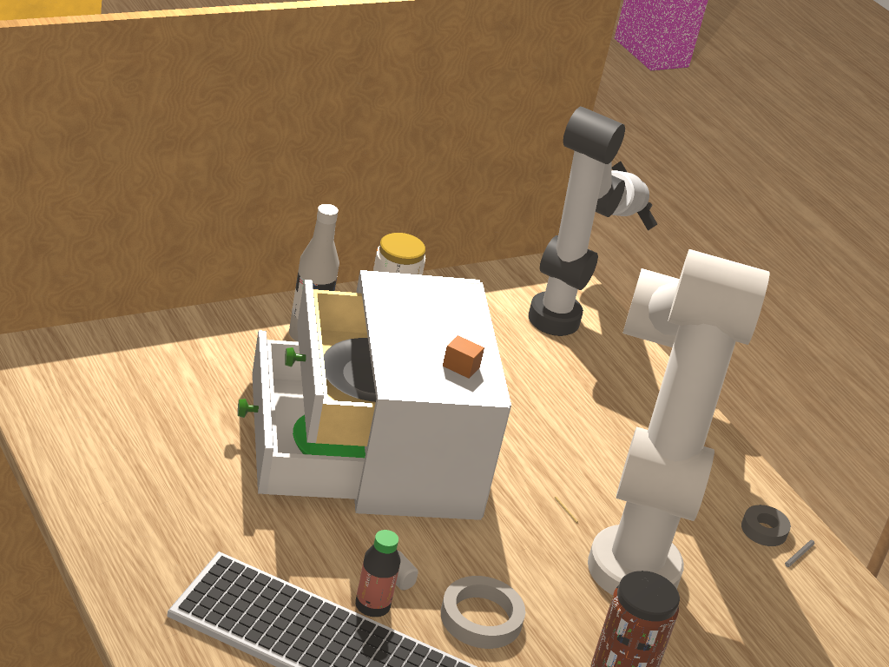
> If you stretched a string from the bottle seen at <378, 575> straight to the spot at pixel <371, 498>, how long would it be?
0.20 metres
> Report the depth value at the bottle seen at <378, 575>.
2.23 metres
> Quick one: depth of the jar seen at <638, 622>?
2.16 metres
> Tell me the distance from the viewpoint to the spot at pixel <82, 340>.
2.63 metres
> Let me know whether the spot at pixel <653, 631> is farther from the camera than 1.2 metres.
yes
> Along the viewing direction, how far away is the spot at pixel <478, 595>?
2.33 metres
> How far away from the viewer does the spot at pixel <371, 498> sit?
2.42 metres
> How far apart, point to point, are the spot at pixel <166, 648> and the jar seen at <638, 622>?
0.58 metres
